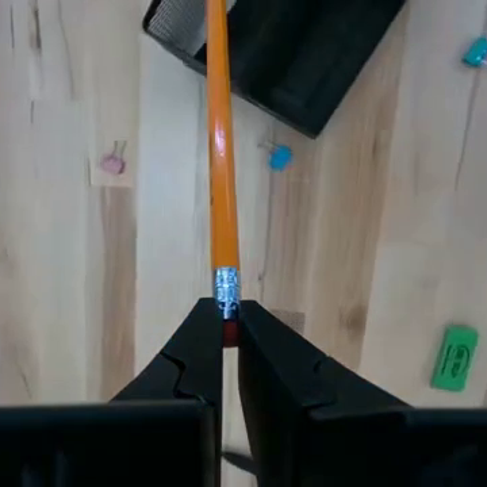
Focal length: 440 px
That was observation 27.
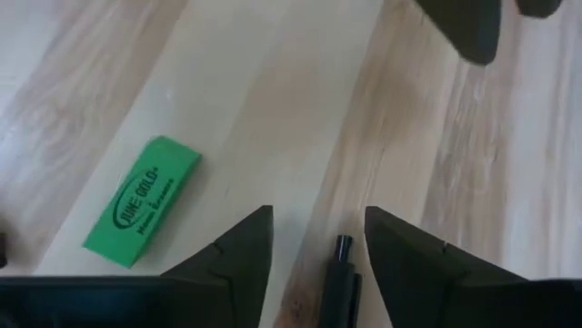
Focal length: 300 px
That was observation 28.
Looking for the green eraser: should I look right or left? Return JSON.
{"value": "left"}

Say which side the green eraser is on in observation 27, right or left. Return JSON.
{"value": "right"}

